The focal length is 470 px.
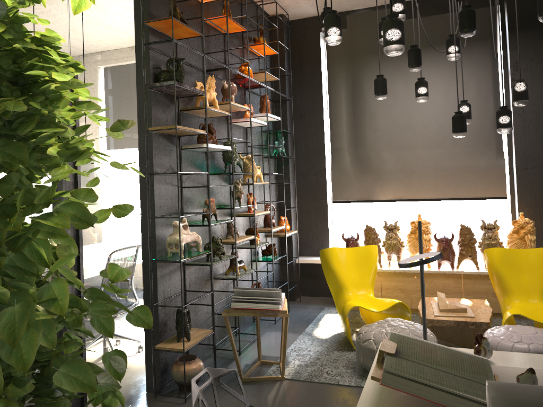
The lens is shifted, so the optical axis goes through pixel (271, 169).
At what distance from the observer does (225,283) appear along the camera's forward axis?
189 inches

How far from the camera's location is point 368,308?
14.8ft

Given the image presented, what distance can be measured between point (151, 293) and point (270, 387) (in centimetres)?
120

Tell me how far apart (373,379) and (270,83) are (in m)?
5.14

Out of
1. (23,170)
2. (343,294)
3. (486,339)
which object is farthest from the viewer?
(343,294)

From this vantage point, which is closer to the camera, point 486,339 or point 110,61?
point 486,339

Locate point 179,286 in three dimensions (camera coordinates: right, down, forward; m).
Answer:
(-0.78, 0.99, 3.98)

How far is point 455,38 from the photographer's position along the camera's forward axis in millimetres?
4289

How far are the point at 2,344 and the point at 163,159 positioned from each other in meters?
3.09

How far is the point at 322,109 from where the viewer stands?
21.5 ft

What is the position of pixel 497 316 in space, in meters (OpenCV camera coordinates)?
(2.53, 1.64, 5.24)

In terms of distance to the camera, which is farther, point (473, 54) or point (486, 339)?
point (473, 54)

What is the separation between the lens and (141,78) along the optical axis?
3727 millimetres

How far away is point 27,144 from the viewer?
957 millimetres

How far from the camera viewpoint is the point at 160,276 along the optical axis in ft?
12.3

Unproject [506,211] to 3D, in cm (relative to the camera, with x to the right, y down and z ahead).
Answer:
(301, 54, 599)

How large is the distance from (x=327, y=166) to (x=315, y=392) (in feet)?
11.6

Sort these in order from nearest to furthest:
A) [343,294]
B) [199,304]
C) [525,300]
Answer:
[199,304] < [525,300] < [343,294]

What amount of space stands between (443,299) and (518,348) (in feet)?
3.90

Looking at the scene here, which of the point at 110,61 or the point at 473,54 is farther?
the point at 473,54

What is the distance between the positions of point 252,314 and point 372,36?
13.7 ft

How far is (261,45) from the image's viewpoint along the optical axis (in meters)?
5.53

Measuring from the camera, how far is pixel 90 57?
10.5ft
